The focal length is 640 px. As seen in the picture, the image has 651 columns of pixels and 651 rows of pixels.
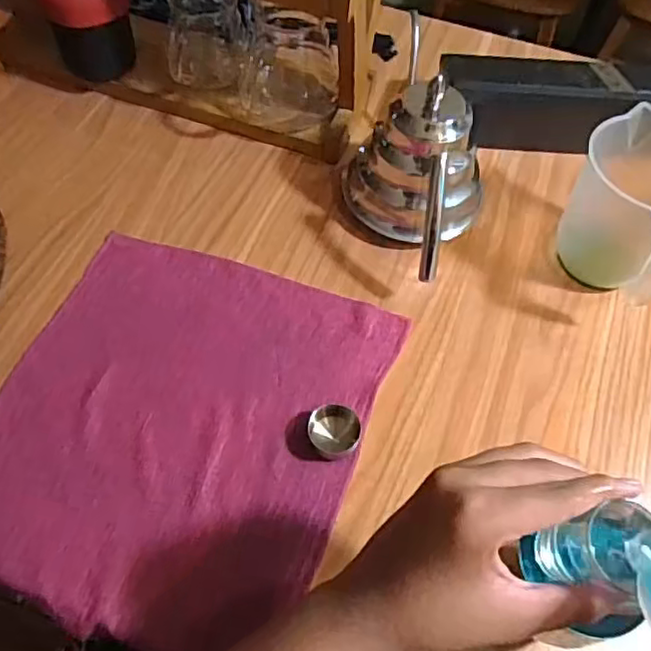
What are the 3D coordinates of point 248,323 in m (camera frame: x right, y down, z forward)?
(-0.071, -0.002, 0.586)

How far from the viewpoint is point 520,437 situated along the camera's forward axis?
542mm

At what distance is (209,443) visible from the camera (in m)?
0.525

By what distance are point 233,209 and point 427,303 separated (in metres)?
0.222

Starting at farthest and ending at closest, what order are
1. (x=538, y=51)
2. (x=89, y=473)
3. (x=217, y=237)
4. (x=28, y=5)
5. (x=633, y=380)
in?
(x=538, y=51) → (x=28, y=5) → (x=217, y=237) → (x=633, y=380) → (x=89, y=473)

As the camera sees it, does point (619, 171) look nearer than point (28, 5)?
Yes

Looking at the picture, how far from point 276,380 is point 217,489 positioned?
0.105 metres

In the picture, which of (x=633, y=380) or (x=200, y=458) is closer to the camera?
(x=200, y=458)

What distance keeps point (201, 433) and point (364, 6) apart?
0.412 metres

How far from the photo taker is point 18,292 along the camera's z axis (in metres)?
0.577

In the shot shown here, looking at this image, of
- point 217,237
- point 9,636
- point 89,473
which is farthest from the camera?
point 9,636

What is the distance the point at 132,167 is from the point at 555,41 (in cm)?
165.7

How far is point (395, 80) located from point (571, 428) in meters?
0.473

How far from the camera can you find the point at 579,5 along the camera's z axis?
6.017 feet

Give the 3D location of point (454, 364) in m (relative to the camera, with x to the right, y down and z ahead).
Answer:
(0.116, 0.034, 0.573)

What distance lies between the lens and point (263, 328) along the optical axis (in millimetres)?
584

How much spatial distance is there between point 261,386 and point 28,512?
7.94 inches

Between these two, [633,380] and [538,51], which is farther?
[538,51]

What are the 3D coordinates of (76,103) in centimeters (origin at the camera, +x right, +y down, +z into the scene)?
(-28.5, -25.4, 71.3)

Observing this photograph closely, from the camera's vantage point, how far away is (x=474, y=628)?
31.1 centimetres

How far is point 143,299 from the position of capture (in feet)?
1.939

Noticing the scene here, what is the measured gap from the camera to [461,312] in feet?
1.974

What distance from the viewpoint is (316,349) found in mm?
574
